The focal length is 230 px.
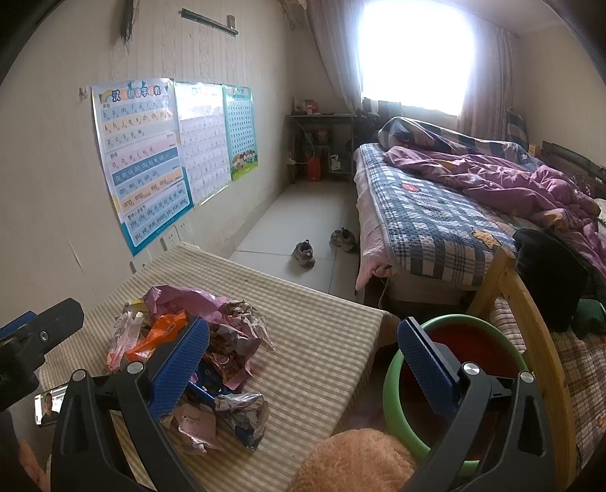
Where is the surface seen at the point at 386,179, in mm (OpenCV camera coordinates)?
(318, -289, 818)

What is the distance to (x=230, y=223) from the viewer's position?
4.300ft

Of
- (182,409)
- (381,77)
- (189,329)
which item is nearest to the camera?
(189,329)

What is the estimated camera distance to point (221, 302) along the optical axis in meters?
0.37

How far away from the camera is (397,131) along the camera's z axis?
1246 millimetres

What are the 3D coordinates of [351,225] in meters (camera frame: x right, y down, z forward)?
(0.327, -0.205, 1.555)

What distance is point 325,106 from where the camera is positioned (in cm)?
222.0

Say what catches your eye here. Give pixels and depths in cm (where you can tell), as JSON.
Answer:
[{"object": "phone", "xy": [47, 408]}, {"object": "green bin", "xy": [394, 382], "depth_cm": 23.6}]

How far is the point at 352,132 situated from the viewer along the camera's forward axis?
2087mm

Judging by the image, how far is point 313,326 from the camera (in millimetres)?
355

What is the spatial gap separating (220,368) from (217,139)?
3.744ft

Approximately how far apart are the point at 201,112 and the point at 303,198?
4.138 feet

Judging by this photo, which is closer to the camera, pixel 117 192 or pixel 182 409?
pixel 182 409

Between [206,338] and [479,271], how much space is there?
0.57m

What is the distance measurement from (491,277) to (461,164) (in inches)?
36.10

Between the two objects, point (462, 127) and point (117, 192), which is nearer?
point (117, 192)

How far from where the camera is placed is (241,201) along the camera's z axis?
4.625ft

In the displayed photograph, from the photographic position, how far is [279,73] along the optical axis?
5.451 feet
